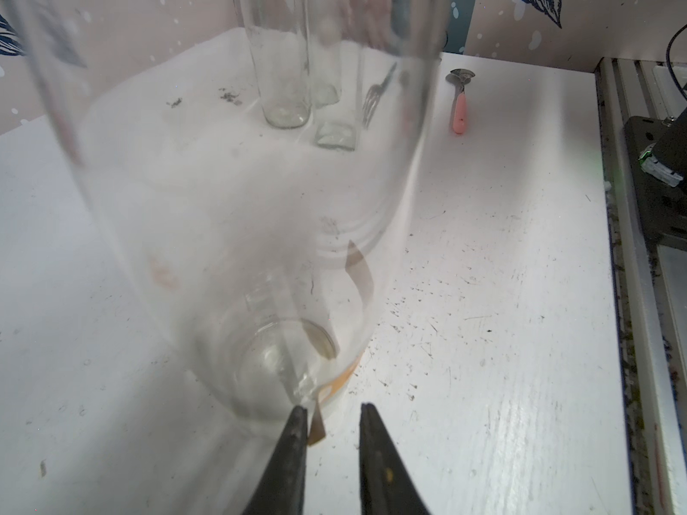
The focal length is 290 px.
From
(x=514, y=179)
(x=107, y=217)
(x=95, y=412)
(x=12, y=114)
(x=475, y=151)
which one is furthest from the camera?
(x=12, y=114)

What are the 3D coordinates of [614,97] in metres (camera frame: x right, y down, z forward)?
(0.373, -0.207, 0.410)

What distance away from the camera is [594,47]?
486 millimetres

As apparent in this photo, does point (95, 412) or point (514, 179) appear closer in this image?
point (95, 412)

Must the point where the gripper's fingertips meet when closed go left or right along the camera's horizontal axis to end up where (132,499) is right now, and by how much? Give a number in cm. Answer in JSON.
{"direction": "left", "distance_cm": 10.9}

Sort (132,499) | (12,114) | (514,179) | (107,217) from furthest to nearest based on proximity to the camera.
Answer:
(12,114)
(514,179)
(107,217)
(132,499)

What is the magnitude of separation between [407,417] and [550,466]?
7.7 cm

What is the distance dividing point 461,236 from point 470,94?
0.873 feet

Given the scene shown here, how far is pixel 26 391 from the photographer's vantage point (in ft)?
0.599

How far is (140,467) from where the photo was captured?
6.29 inches

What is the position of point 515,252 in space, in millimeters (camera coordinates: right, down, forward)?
(145, -4, 252)

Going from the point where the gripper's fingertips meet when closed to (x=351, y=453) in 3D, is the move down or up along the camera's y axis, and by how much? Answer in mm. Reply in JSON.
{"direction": "down", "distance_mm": 54}

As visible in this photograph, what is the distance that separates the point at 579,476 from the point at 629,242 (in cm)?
19.7

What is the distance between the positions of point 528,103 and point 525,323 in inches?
12.95

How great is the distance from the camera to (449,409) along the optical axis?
0.180 metres

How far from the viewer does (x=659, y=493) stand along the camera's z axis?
16.2 centimetres

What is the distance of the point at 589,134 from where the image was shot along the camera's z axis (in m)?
0.358

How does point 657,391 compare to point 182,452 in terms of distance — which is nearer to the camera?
point 182,452

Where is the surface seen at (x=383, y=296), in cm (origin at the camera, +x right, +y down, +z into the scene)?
(3.0, 2.8, 22.4)

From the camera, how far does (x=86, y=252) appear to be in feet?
0.830

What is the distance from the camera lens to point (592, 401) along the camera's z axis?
0.605 feet

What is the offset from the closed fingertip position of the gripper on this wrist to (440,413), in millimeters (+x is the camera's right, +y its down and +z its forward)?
(61, 39, 82)

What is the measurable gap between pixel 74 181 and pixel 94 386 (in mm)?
250

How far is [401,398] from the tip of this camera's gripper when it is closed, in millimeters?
101

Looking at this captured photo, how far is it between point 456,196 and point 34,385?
36.3cm

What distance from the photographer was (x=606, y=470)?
0.539ft

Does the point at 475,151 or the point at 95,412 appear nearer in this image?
the point at 95,412
